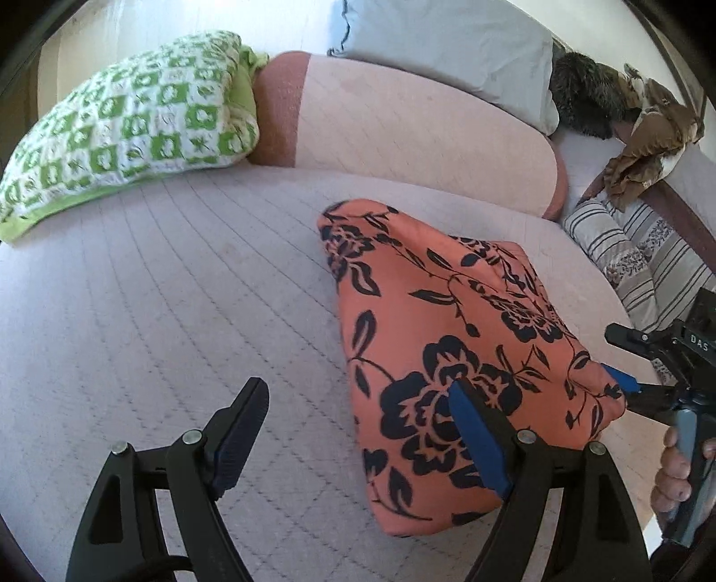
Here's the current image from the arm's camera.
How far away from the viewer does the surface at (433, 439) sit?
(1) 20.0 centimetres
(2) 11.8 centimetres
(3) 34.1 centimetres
(2) 11.8 centimetres
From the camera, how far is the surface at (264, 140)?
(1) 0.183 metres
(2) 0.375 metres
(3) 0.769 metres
(2) 0.375 metres
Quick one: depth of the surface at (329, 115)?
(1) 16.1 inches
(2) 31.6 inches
(1) 16.1 inches
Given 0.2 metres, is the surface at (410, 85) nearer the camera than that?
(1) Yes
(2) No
(2) No
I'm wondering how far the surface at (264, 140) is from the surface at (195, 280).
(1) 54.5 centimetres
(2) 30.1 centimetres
(2) 30.1 centimetres
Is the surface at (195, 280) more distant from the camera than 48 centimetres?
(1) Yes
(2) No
(2) No
